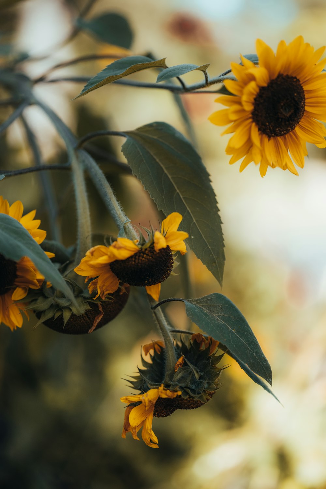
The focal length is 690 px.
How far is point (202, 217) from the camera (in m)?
0.54
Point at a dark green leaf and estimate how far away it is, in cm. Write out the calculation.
Pixel: (179, 186)
Edges: (142, 126), (221, 282)
Apparent span = √((221 - 142)² + (282 - 126)²) = 175 px
True span ≈ 13.9 cm
Distance = focal length × true span / apparent span = 690 × 13.9 / 175 = 54.8 cm
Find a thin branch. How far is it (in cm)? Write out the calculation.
Pixel: (44, 183)
Edges: (21, 115), (59, 240)
Apparent span = √((59 - 21)² + (240 - 115)²) = 131 px
True span ≈ 15.0 cm
Distance = focal length × true span / apparent span = 690 × 15.0 / 131 = 79.0 cm
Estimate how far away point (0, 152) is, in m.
1.02
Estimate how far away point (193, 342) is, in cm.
51.2
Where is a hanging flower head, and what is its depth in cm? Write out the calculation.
Pixel: (171, 385)
Edges: (122, 433), (216, 341)
Apparent span = √((216 - 122)² + (433 - 341)²) = 132 px
True span ≈ 9.2 cm
Distance = focal length × true span / apparent span = 690 × 9.2 / 132 = 48.1 cm
